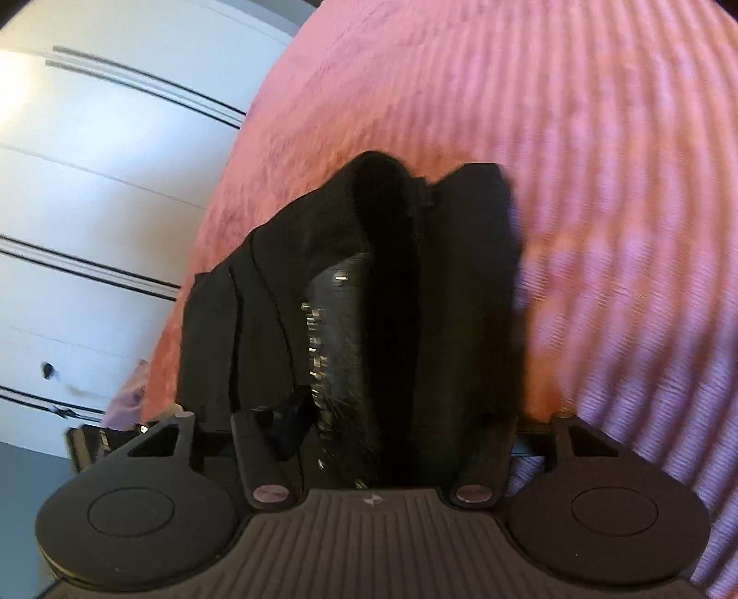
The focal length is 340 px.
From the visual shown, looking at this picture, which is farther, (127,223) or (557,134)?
(127,223)

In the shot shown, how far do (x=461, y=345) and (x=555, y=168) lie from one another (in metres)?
0.082

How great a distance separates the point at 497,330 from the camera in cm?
11.2

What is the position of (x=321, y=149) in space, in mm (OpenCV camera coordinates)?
(-46, -144, 274)

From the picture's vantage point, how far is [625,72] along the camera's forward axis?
0.091m

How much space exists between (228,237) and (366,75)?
0.918ft

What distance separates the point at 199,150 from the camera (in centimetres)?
117.4

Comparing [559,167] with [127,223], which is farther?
[127,223]

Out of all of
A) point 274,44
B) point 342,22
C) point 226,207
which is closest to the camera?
point 342,22

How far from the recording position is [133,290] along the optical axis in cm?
128.4

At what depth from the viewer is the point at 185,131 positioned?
1.104 meters

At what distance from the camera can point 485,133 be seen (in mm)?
145

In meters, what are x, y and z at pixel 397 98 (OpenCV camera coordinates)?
(0.016, -0.150, 0.206)

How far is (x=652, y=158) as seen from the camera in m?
0.084

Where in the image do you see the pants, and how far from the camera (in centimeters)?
(461,277), 11.0 centimeters

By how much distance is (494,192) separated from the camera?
12.0 cm

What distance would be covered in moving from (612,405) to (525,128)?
120 mm

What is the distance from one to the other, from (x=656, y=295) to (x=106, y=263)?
1.675m
